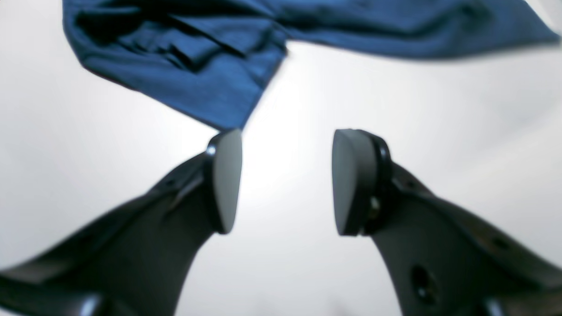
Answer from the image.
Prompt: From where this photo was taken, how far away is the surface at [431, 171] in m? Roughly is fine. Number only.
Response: 0.25

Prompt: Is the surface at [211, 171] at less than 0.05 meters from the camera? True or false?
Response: false

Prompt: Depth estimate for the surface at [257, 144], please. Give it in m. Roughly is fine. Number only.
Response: 0.25

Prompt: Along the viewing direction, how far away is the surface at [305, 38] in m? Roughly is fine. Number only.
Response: 0.31

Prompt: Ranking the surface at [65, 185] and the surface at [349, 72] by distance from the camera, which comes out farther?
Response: surface at [349, 72]

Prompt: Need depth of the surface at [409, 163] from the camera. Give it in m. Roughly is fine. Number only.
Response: 0.25

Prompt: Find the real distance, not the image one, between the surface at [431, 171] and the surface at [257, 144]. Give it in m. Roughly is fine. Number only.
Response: 0.18

